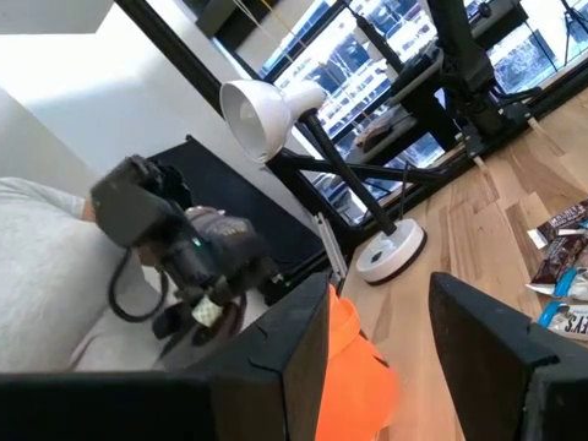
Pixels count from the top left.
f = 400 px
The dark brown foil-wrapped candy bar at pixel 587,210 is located 34.8cm from the end effector's fingertips.
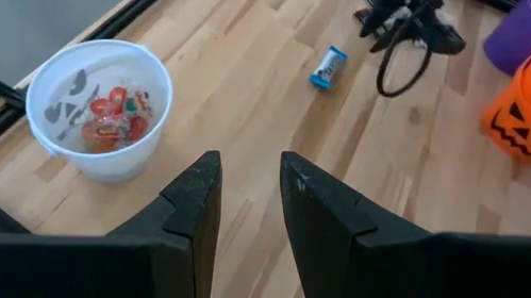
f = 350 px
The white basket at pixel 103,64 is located 35.4cm from the end effector's fingertips.
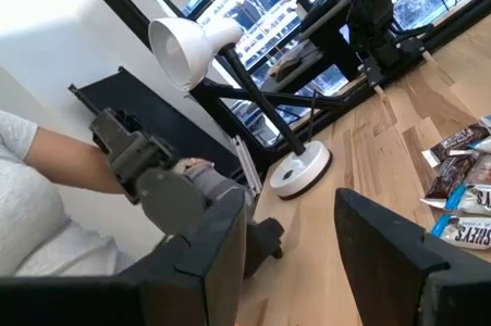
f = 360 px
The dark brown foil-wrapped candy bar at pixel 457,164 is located 32.2cm from the end effector's fingertips.
